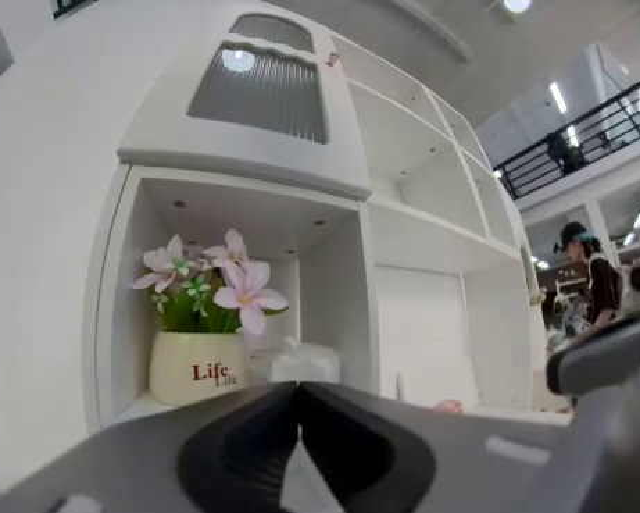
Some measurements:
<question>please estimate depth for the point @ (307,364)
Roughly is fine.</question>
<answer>195 mm</answer>
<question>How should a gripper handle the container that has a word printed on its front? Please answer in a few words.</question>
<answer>Grip its sides gently, keeping it upright.</answer>
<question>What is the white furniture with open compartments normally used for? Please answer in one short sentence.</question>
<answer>It is normally used for storing and displaying items.</answer>
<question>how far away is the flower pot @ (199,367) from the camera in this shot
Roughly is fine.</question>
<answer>175 mm</answer>
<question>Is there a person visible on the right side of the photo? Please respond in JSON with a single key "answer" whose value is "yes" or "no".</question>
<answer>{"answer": "yes"}</answer>
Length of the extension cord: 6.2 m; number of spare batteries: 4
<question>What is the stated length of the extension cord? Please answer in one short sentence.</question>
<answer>The extension cord is stated to be 6.2 m long.</answer>
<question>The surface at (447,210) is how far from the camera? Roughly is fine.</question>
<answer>574 mm</answer>
